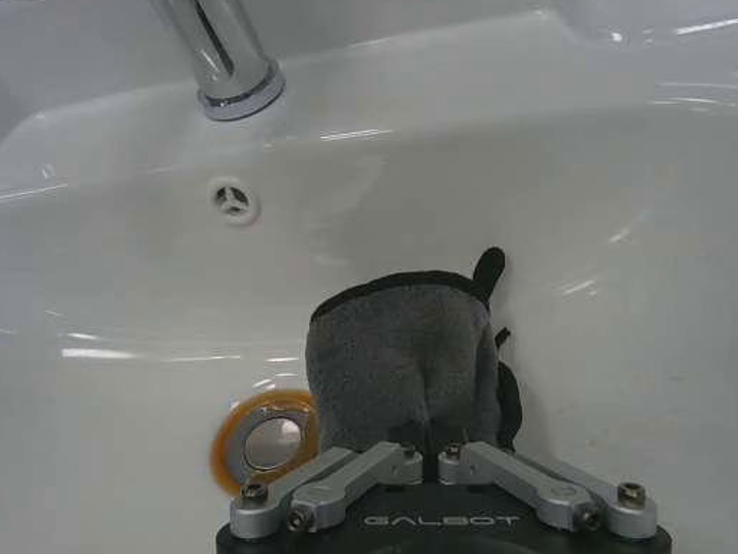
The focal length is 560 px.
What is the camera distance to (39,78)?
383mm

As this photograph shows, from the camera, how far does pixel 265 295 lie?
33.5 cm

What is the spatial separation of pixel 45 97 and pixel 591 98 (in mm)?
348

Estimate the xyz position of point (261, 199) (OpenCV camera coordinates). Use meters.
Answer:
(-0.057, -0.041, 0.305)

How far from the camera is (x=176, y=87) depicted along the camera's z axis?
367 millimetres

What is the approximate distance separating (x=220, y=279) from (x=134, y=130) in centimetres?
10.5

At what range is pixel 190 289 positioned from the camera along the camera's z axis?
34.4 centimetres

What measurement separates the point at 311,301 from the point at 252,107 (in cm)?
11.3

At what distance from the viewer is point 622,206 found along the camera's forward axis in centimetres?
24.7

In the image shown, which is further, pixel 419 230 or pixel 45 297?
pixel 45 297

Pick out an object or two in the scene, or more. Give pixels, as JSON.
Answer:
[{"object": "towel", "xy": [399, 367]}]

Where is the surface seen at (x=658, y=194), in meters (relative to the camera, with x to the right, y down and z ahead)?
(0.121, -0.034, 0.230)

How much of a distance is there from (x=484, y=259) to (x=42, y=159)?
10.95 inches

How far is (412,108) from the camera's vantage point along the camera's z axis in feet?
0.921

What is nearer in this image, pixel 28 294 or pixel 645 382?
pixel 645 382

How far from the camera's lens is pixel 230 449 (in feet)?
1.054

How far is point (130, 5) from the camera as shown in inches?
13.59

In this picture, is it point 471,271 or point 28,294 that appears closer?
point 471,271
